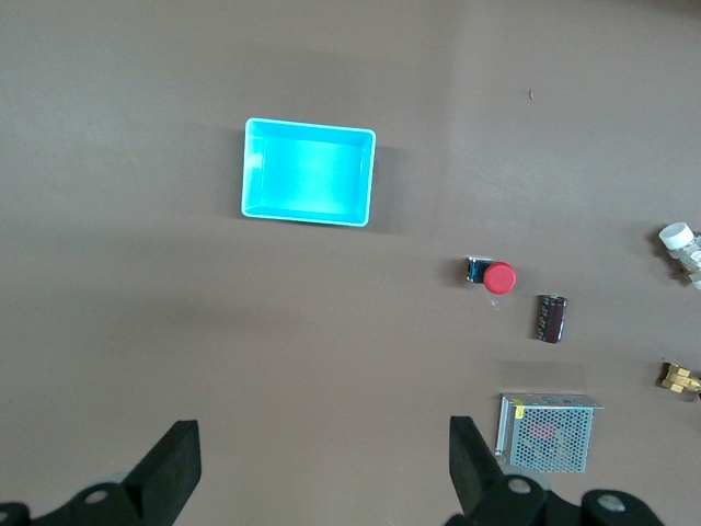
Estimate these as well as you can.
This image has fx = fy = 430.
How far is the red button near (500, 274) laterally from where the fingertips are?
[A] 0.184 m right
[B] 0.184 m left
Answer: A
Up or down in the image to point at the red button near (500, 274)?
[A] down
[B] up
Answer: B
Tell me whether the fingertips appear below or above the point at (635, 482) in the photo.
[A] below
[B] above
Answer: B
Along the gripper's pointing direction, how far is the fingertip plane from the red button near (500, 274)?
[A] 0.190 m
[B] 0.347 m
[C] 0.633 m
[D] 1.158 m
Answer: B
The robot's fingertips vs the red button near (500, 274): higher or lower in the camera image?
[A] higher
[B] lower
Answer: B
